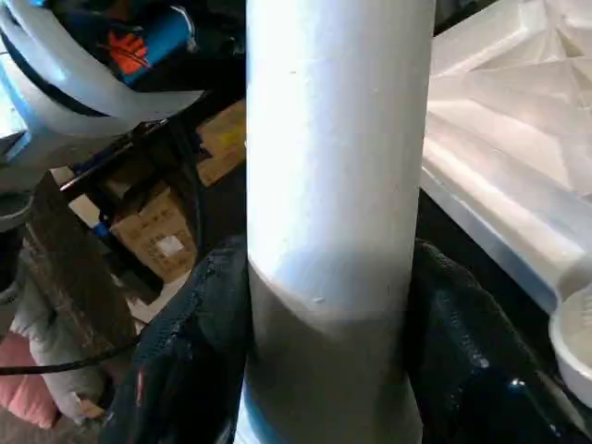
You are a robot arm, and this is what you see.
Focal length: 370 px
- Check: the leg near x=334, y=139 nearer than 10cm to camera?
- Yes.
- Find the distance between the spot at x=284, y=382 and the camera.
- ~8.3cm.
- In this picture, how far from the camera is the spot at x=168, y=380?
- ~5.9cm.
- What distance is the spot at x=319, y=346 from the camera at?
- ~7.8cm.
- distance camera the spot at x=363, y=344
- ~7.9cm.
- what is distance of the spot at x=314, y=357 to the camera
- ~7.9cm.
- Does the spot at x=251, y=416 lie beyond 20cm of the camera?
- No.
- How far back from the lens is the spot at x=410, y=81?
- ~7.2cm.
